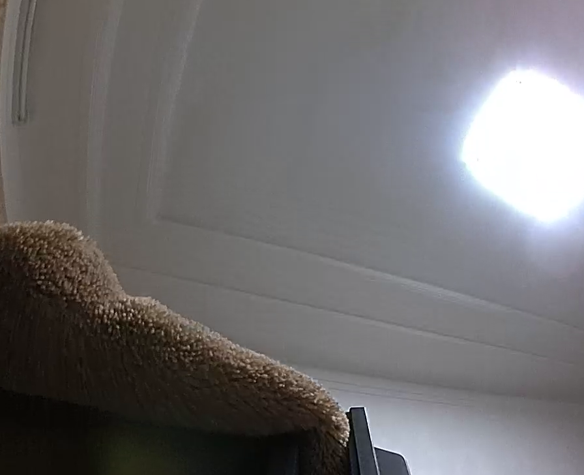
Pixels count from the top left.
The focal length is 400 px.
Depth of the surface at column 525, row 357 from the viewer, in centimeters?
256.8 centimeters
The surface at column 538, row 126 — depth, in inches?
67.1 inches
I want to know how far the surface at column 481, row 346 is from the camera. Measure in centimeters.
248.7 centimeters
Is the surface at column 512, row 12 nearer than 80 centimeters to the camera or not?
No
